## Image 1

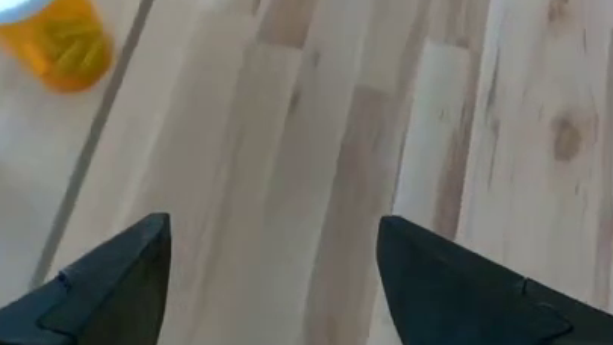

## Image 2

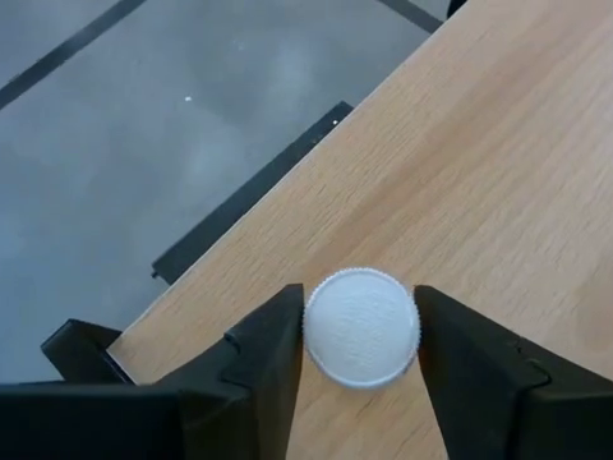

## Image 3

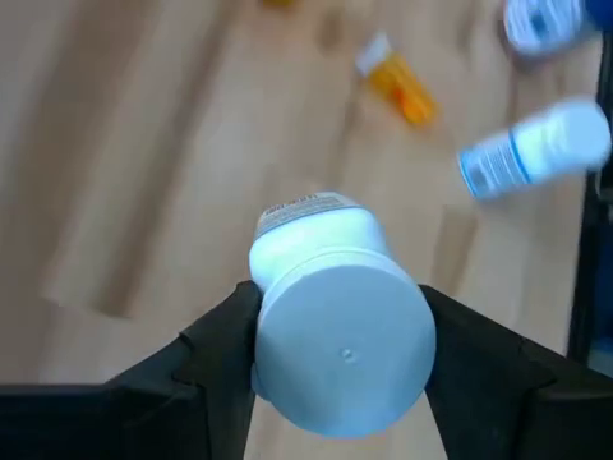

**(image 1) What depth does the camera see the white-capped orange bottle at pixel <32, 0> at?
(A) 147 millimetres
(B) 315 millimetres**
(A) 147 millimetres

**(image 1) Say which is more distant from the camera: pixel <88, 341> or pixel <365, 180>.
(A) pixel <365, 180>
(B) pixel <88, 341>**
(A) pixel <365, 180>

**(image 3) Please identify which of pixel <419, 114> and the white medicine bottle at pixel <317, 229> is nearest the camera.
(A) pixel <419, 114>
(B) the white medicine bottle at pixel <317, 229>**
(B) the white medicine bottle at pixel <317, 229>

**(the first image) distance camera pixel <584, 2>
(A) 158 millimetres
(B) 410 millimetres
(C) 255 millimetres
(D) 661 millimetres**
(B) 410 millimetres

